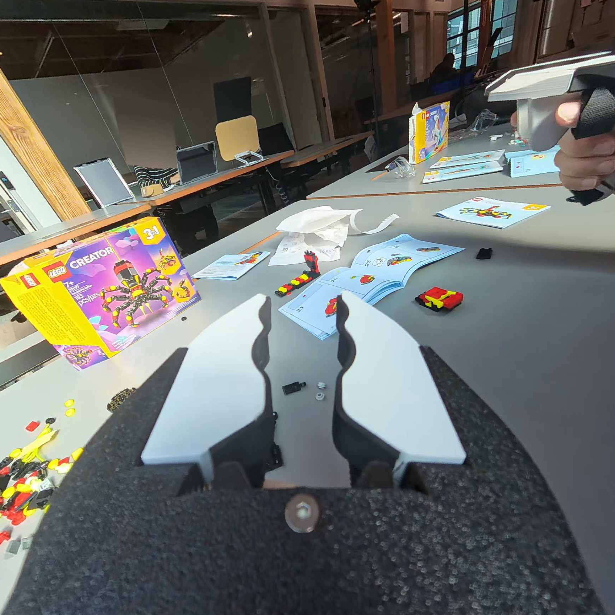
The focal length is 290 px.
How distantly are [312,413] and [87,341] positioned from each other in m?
0.322

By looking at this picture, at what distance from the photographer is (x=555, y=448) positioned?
0.176m

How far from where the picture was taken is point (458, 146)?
103.6 cm

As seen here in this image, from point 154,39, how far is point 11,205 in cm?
244.1

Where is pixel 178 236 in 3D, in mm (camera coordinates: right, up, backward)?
(-1093, 600, -2443)

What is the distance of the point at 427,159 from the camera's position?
0.996m

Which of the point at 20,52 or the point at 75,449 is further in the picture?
the point at 20,52

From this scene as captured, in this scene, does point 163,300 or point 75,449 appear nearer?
point 75,449

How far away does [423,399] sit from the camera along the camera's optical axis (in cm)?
7.5

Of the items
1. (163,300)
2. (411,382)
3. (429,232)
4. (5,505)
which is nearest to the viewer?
(411,382)

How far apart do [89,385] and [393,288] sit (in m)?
0.394

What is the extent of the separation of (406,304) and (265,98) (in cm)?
545.2

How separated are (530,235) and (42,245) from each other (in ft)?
5.990

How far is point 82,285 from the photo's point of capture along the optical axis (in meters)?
0.355

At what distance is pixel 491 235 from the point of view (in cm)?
43.5

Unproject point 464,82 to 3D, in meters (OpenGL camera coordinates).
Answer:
(2.476, 3.532, -4.633)

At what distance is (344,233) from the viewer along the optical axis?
1.763 ft

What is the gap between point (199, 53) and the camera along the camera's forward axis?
12.346 ft

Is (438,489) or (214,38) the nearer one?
(438,489)

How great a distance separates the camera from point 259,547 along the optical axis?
1.73 inches

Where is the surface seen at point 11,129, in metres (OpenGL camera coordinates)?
(-1.802, 1.081, -1.763)

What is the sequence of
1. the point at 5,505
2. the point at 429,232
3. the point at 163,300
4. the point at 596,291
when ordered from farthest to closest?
the point at 429,232 → the point at 163,300 → the point at 596,291 → the point at 5,505

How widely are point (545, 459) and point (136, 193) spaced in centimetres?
382.4
